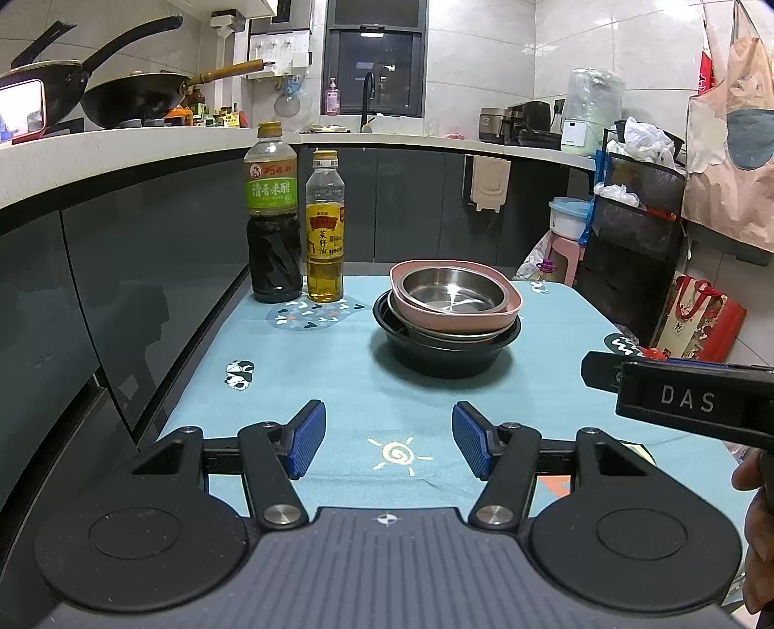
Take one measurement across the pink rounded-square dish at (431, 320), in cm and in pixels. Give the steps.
Real size ≈ 13.5 cm
Edges: (393, 294), (522, 299)
Apparent size = sqrt((522 - 393)^2 + (299 - 294)^2) = 129 px
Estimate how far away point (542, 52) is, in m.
1.684
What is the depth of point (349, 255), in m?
1.834
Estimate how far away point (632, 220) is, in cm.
88.9
